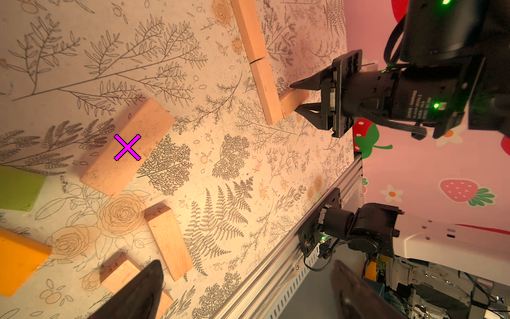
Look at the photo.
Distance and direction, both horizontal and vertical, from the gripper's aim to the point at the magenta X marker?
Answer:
Approximately 10.9 cm to the left and 3.0 cm up.
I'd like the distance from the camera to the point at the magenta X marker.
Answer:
Estimated at 16.1 cm.
